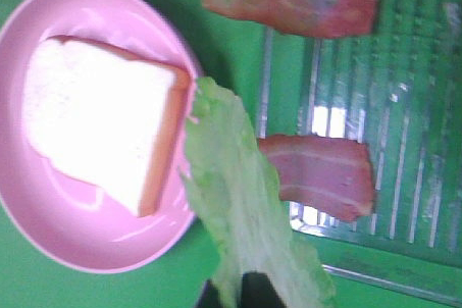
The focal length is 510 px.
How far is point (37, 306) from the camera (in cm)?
45.1
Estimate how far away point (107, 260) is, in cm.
37.9
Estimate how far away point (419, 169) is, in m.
0.298
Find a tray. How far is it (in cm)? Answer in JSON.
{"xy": [395, 88], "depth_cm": 30.0}
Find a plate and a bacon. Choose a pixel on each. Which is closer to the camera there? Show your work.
Plate: at (66, 215), depth ≈ 41.3 cm
Bacon: at (324, 171), depth ≈ 31.4 cm
Comparison: 31.4 < 41.3
Closer: bacon
